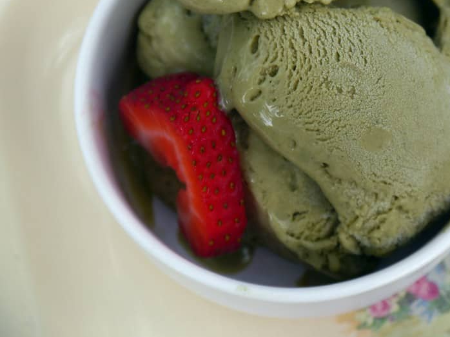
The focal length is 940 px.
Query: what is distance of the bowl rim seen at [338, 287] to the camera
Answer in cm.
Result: Approx. 19.0 centimetres
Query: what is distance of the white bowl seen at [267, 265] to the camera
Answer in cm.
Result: Approx. 21.6 centimetres
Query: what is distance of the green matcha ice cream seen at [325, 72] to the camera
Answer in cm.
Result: Approx. 18.7 centimetres
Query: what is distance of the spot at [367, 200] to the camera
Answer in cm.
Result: Approx. 19.3 centimetres
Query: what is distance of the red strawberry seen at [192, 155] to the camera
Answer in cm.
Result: Approx. 19.1 centimetres
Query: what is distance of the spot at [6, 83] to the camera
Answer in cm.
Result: Approx. 23.4 centimetres
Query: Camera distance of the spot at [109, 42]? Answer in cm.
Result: Approx. 20.8 centimetres
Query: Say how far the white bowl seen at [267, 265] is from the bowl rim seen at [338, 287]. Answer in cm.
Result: Approx. 3.1 centimetres
